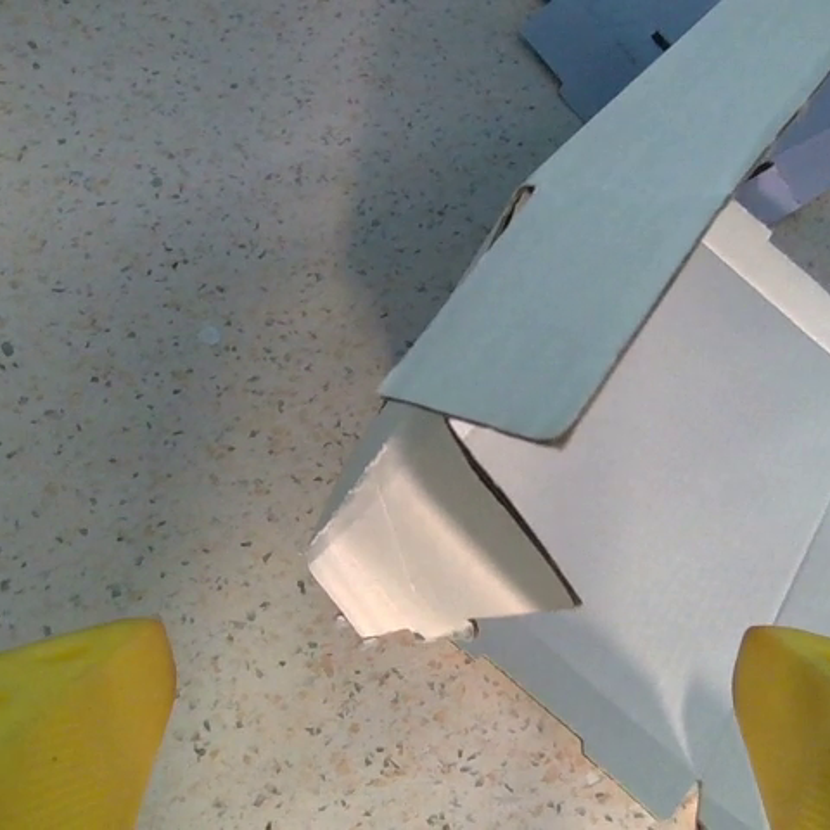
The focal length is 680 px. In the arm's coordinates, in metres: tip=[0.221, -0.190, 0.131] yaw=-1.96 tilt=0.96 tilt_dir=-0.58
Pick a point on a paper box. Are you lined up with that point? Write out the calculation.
Paper box: pixel (621, 466)
Where the gripper would land if it went straight down: (349, 706)
Gap right in the image ≈ 0.096 m
Gap up in the image ≈ 0.086 m
Image right, in the arm's axes = (cos(yaw), sin(yaw)) = (cos(-1.96), sin(-1.96)) = (-0.379, -0.925)
Image up, in the arm's axes = (-sin(yaw), cos(yaw)) = (0.925, -0.379)
Move = gap right × image right + gap up × image up = 0.096 × (-0.379, -0.925) + 0.086 × (0.925, -0.379) = (0.043, -0.121) m
Target = tip + move = (0.221, -0.190) + (0.043, -0.121) = (0.264, -0.311) m
Length of the move = √(0.043² + (-0.121)²) = 0.128 m
Lined up (within 0.02 m)? 0.128 ≥ 0.02, so no
